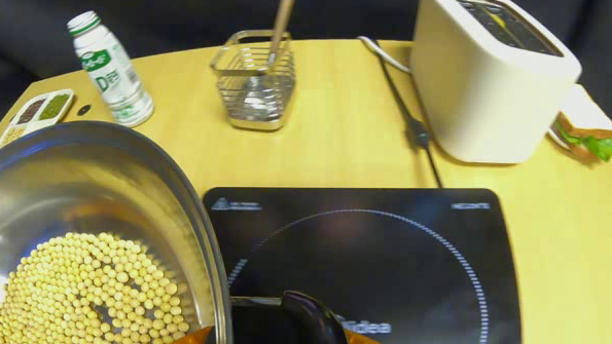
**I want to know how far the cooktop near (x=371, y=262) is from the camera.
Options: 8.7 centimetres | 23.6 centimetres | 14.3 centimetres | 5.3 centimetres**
23.6 centimetres

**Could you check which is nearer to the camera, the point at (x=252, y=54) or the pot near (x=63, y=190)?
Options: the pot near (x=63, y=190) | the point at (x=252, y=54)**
the pot near (x=63, y=190)

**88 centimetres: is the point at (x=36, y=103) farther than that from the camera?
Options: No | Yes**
No

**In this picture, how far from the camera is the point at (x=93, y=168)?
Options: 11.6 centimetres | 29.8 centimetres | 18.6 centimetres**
18.6 centimetres

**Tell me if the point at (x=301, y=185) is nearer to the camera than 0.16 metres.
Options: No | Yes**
No

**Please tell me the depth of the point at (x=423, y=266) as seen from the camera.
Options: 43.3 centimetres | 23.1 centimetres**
23.1 centimetres

